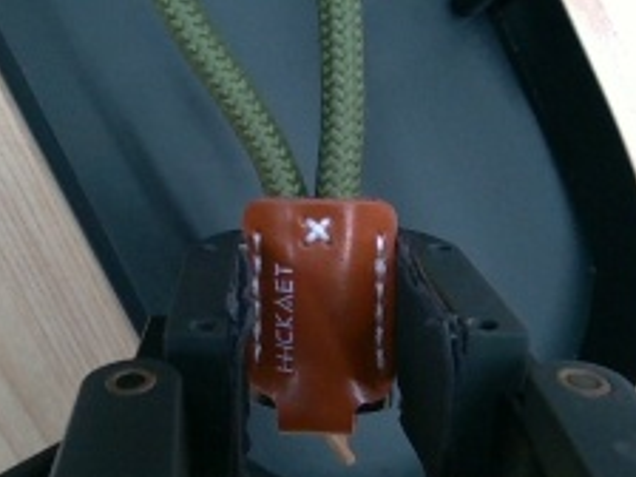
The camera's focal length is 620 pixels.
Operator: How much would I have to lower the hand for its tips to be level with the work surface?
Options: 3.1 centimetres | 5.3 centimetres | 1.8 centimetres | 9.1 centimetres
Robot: 9.1 centimetres
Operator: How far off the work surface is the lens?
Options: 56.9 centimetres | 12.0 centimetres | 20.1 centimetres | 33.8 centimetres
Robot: 20.1 centimetres
